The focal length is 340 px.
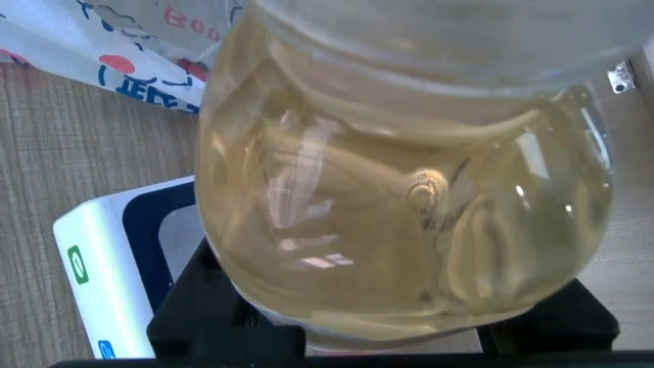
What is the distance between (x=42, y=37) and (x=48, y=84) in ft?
0.173

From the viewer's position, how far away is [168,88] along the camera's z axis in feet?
0.571

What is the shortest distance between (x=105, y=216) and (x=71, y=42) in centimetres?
7.6

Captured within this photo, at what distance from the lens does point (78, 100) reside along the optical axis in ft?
0.632

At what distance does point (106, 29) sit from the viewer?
0.147 metres

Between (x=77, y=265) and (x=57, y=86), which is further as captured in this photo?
(x=57, y=86)

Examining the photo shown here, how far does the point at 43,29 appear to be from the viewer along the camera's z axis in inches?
5.37

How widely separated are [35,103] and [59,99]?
11 mm

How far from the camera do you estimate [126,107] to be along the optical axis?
0.690 ft

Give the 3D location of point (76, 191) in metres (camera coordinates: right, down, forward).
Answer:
(-0.135, 0.005, 0.180)

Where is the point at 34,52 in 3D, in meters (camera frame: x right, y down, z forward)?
(-0.137, -0.061, 0.158)

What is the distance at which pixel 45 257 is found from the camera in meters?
0.163

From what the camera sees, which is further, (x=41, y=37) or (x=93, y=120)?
(x=93, y=120)

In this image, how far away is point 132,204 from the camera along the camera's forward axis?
0.478 feet

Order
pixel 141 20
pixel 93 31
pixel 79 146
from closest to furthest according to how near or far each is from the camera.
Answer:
pixel 93 31 → pixel 79 146 → pixel 141 20

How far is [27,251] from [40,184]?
0.034m

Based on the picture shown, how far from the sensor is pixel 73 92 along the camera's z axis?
0.630ft

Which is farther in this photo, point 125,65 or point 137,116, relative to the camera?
point 137,116

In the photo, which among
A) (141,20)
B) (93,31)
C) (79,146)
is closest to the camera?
(93,31)

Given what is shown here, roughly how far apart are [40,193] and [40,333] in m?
0.068

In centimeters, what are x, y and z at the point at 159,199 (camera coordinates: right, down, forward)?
(-7.6, 0.8, 15.4)

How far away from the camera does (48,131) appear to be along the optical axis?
0.179m

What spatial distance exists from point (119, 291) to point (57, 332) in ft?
0.180
